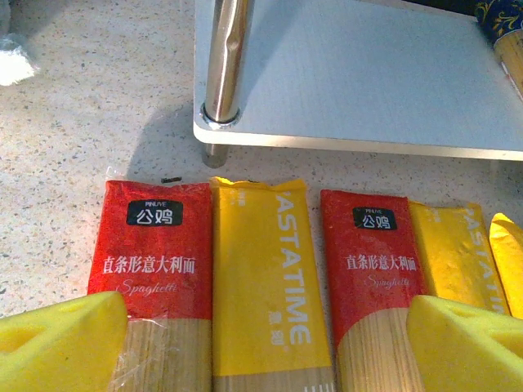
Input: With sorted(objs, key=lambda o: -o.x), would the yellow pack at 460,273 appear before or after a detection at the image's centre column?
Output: before
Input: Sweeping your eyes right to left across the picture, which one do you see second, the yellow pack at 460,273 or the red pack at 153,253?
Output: the red pack
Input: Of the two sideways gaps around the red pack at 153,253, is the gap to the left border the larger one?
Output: no
